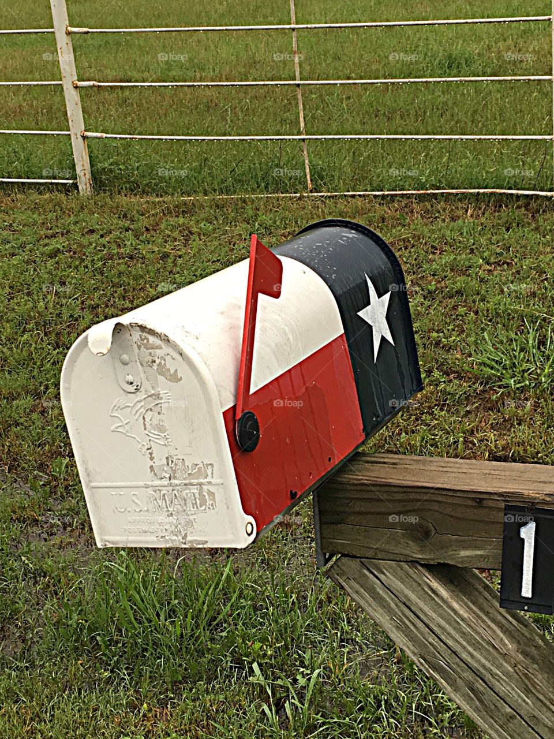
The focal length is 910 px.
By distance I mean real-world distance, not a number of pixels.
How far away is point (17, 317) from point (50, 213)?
1288mm

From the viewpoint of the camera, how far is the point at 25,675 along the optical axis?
278cm

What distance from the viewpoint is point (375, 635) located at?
288 cm

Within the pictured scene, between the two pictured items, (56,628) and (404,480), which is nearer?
(404,480)

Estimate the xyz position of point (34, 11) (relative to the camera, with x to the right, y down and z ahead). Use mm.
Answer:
(-3711, -5467, 13898)

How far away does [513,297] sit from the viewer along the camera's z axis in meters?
4.47

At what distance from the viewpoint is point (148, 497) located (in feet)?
4.16

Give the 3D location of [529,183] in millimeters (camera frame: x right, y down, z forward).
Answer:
(1516, -1114, 5457)

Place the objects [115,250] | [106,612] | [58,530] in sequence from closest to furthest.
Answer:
[106,612]
[58,530]
[115,250]

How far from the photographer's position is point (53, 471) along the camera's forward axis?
12.6ft

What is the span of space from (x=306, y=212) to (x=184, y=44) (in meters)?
6.02

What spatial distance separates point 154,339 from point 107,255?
13.9 feet

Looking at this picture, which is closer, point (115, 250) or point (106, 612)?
point (106, 612)

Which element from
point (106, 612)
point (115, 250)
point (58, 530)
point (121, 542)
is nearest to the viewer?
point (121, 542)

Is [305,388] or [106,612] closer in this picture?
[305,388]

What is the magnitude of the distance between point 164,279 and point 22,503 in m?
1.71

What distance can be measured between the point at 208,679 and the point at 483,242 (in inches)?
119

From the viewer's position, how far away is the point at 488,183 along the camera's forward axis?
550 cm

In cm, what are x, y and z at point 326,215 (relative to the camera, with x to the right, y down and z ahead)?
(30, -92, 539)

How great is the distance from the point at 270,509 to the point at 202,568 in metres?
1.90

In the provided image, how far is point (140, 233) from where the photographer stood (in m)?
5.50

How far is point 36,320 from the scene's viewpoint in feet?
15.6

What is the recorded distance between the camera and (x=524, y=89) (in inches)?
278
